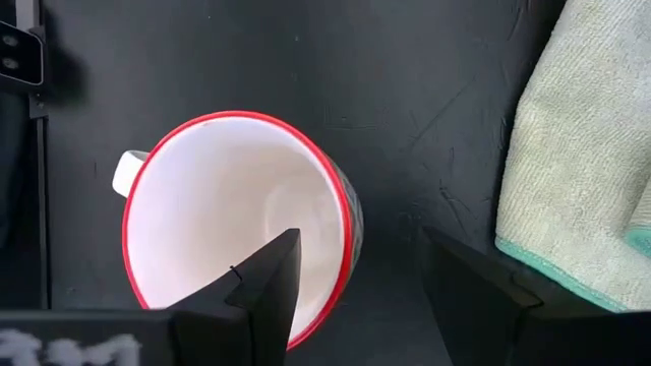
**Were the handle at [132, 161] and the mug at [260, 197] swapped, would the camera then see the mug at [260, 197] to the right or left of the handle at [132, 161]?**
left

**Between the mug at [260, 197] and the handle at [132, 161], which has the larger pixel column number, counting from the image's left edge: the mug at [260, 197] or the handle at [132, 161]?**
the mug

